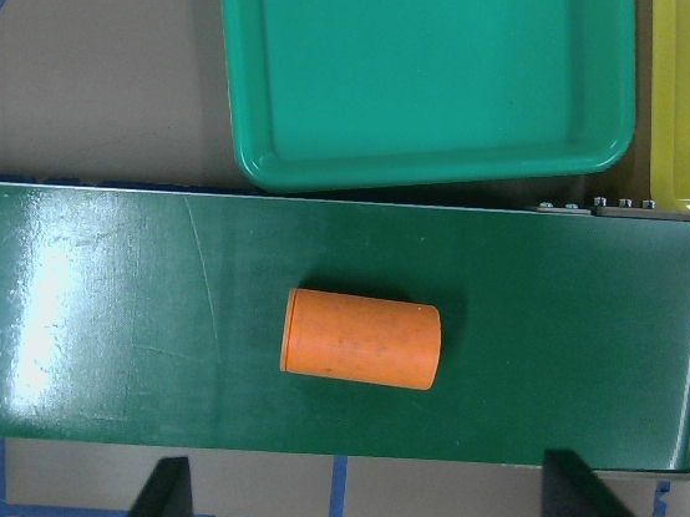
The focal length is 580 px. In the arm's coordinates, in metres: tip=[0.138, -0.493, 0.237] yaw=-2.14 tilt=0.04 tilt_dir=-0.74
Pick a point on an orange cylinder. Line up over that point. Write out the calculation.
Orange cylinder: at (349, 338)
Going straight down, the gripper lands at: (341, 348)
Error right in the picture ~ 0.005 m
Error up in the picture ~ 0.005 m
Picture right, in the arm's axes = (cos(yaw), sin(yaw)) = (cos(-2.14), sin(-2.14)) = (-0.539, -0.842)
Picture up, in the arm's axes = (-sin(yaw), cos(yaw)) = (0.842, -0.539)
Move = error right * picture right + error up * picture up = 0.005 * (-0.539, -0.842) + 0.005 * (0.842, -0.539) = (0.002, -0.007) m
New position = tip + move = (0.138, -0.493) + (0.002, -0.007) = (0.140, -0.500) m
Distance to move = sqrt(0.002**2 + (-0.007)**2) = 0.007 m
Lined up before the move (within 0.02 m)? 0.007 < 0.02, so yes
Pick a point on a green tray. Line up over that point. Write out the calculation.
Green tray: at (382, 71)
Going straight down, the gripper lands at: (341, 348)
Error right in the picture ~ 0.034 m
Error up in the picture ~ 0.163 m
Picture right, in the arm's axes = (cos(yaw), sin(yaw)) = (cos(-2.14), sin(-2.14)) = (-0.539, -0.842)
Picture up, in the arm's axes = (-sin(yaw), cos(yaw)) = (0.842, -0.539)
Move = error right * picture right + error up * picture up = 0.034 * (-0.539, -0.842) + 0.163 * (0.842, -0.539) = (0.119, -0.116) m
New position = tip + move = (0.138, -0.493) + (0.119, -0.116) = (0.257, -0.609) m
Distance to move = sqrt(0.119**2 + (-0.116)**2) = 0.166 m
Lined up before the move (within 0.02 m)? 0.166 >= 0.02, so no
